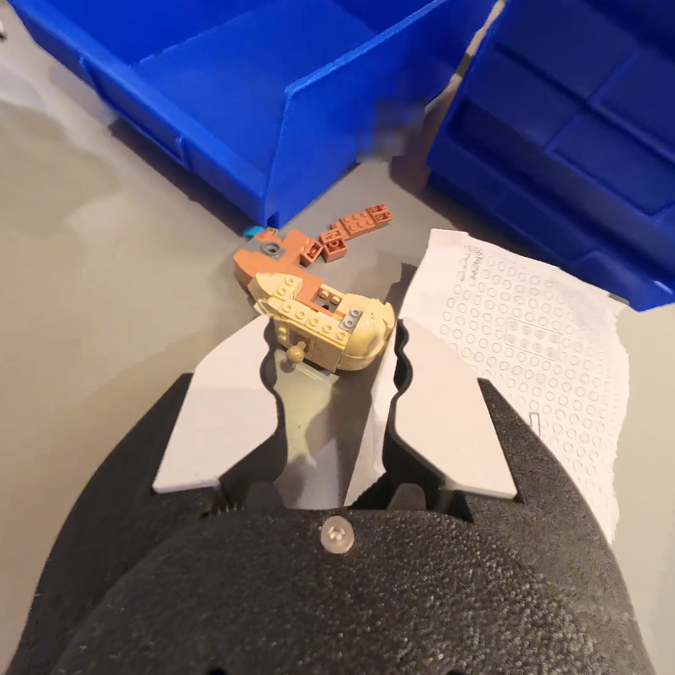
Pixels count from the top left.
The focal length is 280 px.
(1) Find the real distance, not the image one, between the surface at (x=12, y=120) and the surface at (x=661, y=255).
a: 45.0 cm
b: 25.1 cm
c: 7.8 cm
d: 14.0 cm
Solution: a
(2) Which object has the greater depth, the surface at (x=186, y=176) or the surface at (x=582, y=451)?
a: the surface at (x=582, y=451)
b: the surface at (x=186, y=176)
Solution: b
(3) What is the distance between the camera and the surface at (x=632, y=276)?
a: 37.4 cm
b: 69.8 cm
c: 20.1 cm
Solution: c
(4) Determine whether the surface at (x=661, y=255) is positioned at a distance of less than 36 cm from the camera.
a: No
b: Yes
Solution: b
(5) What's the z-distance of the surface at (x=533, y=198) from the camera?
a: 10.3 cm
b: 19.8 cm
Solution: b
